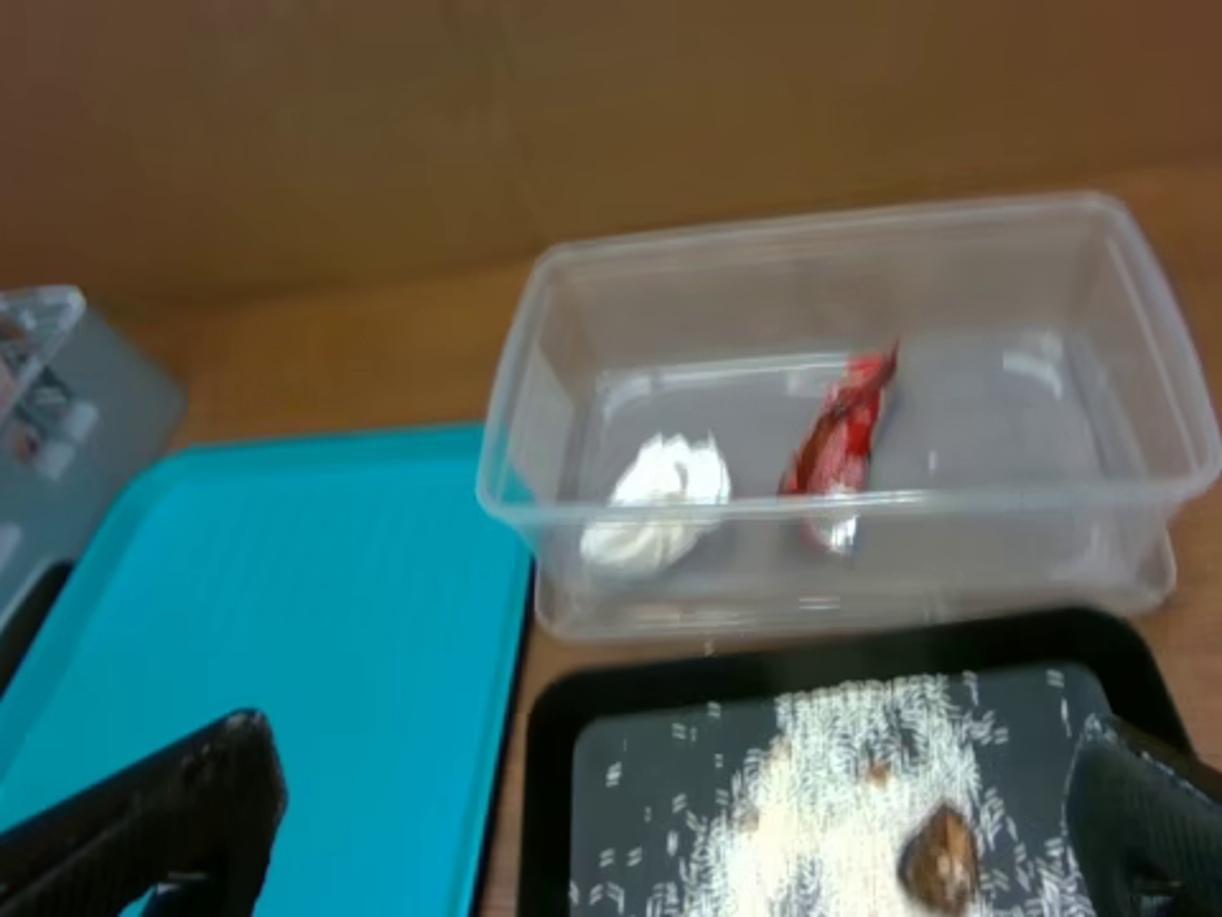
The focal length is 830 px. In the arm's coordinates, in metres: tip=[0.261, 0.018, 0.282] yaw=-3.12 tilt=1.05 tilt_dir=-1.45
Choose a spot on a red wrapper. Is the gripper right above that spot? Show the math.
Red wrapper: pixel (833, 439)
Where the gripper would land: below the picture
Offset right in the picture ≈ 0.041 m
Offset up in the picture ≈ 0.245 m
Picture right, in the arm's axes = (cos(yaw), sin(yaw)) = (cos(-3.12), sin(-3.12)) = (-1.000, -0.022)
Picture up, in the arm's axes = (-sin(yaw), cos(yaw)) = (0.022, -1.000)
Move = offset right × picture right + offset up × picture up = 0.041 × (-1.000, -0.022) + 0.245 × (0.022, -1.000) = (-0.036, -0.246) m
Goal = tip + move = (0.261, 0.018) + (-0.036, -0.246) = (0.225, -0.228) m
Length of the move = √((-0.036)² + (-0.246)²) = 0.249 m
Lined up (within 0.02 m)? 0.249 ≥ 0.02, so no
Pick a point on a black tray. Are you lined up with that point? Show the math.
Black tray: pixel (602, 739)
Where the gripper would land: below the picture
Offset right in the picture ≈ -0.086 m
Offset up in the picture ≈ 0.090 m
Picture right, in the arm's axes = (cos(yaw), sin(yaw)) = (cos(-3.12), sin(-3.12)) = (-1.000, -0.022)
Picture up, in the arm's axes = (-sin(yaw), cos(yaw)) = (0.022, -1.000)
Move = offset right × picture right + offset up × picture up = -0.086 × (-1.000, -0.022) + 0.090 × (0.022, -1.000) = (0.088, -0.088) m
Goal = tip + move = (0.261, 0.018) + (0.088, -0.088) = (0.349, -0.070) m
Length of the move = √(0.088² + (-0.088)²) = 0.124 m
Lined up (within 0.02 m)? 0.124 ≥ 0.02, so no
